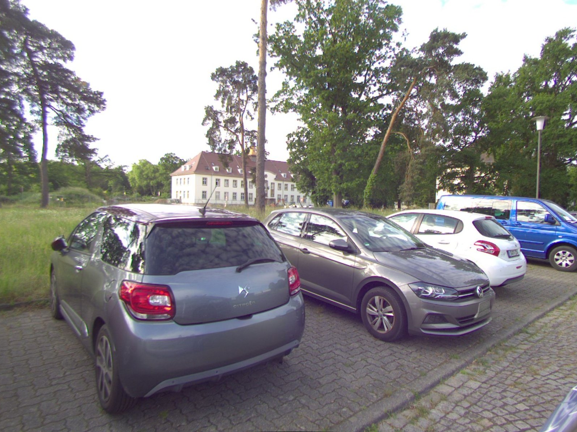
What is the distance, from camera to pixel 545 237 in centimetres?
974

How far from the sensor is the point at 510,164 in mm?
45249

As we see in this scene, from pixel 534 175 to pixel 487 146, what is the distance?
6520 millimetres

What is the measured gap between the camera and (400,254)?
4271 millimetres

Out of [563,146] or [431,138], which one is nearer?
[431,138]

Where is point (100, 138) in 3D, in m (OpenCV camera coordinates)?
(-22.07, -8.85, 42.62)

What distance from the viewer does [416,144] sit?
4012cm

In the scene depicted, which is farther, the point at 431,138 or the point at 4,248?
the point at 431,138

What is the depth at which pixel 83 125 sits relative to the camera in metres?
41.9

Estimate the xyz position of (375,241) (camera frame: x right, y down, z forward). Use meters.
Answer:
(1.23, 0.35, 5.00)

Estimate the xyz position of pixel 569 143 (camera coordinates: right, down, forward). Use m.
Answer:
(36.26, -8.92, 45.15)

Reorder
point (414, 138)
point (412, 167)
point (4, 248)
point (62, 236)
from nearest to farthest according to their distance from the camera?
point (62, 236) → point (4, 248) → point (412, 167) → point (414, 138)

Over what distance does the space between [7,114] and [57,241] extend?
153 ft

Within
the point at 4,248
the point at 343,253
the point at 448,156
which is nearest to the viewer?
the point at 343,253

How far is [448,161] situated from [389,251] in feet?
147

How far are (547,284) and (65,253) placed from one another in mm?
8730

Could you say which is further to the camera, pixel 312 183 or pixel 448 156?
pixel 312 183

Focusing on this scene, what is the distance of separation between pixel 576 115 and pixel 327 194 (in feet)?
129

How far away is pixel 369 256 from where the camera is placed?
439cm

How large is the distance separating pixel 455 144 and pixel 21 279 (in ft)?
168

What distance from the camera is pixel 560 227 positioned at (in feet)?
31.1

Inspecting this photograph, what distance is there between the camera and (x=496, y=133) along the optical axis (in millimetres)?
45203

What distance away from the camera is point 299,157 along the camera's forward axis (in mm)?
70555
